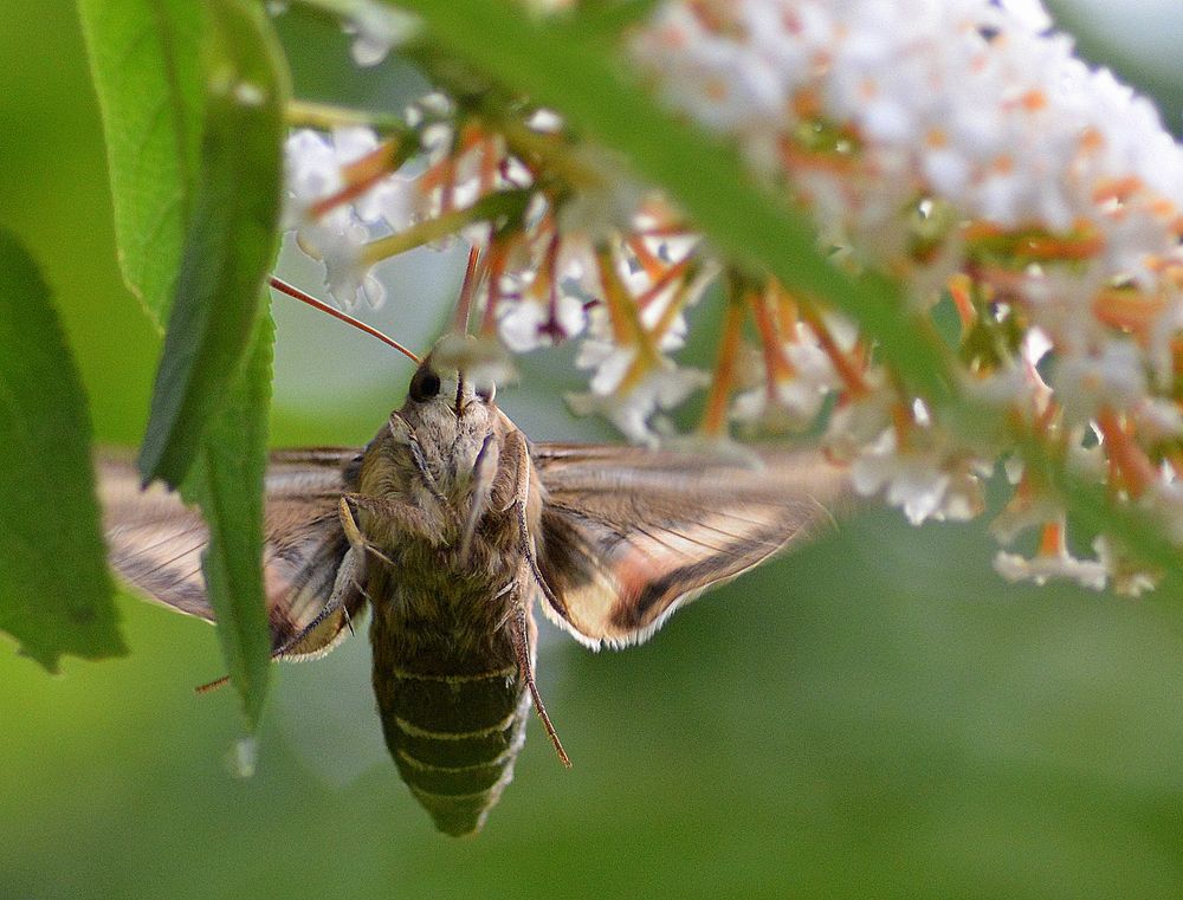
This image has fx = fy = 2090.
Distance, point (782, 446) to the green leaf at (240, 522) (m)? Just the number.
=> 0.041
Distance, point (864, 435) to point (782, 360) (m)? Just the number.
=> 0.008
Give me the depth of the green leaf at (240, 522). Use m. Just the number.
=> 0.137
